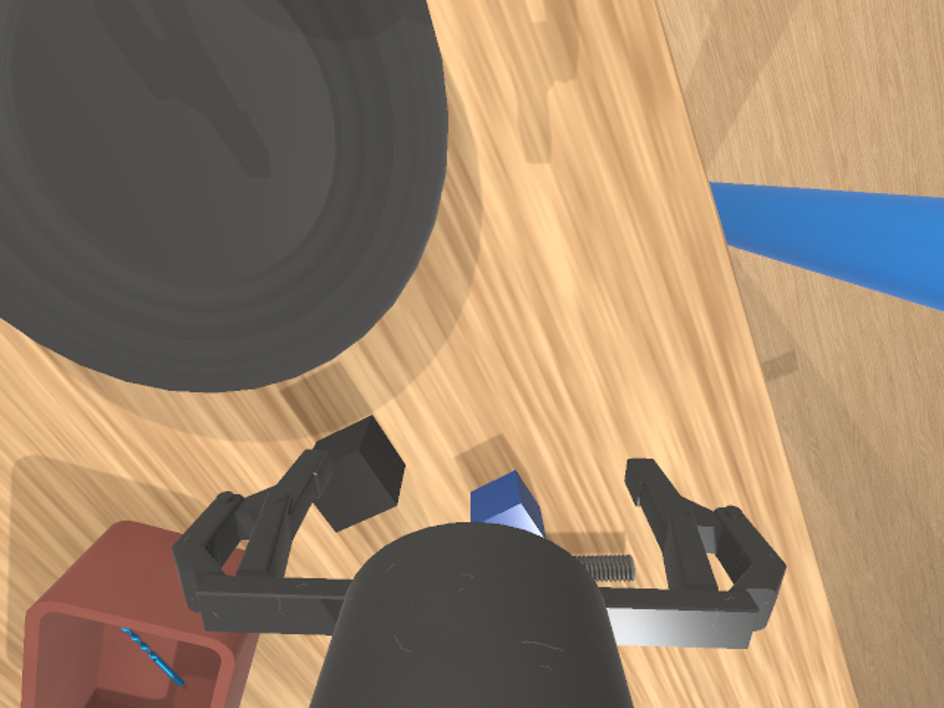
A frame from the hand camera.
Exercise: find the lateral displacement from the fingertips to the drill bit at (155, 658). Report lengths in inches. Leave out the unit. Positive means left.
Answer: +8.9
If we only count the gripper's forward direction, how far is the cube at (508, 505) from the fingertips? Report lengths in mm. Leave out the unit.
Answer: 75
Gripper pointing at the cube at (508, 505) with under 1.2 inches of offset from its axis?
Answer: Nope
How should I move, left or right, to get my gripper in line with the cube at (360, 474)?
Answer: left
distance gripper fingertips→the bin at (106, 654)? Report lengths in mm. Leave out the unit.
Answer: 353
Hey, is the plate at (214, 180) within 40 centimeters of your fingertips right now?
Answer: Yep
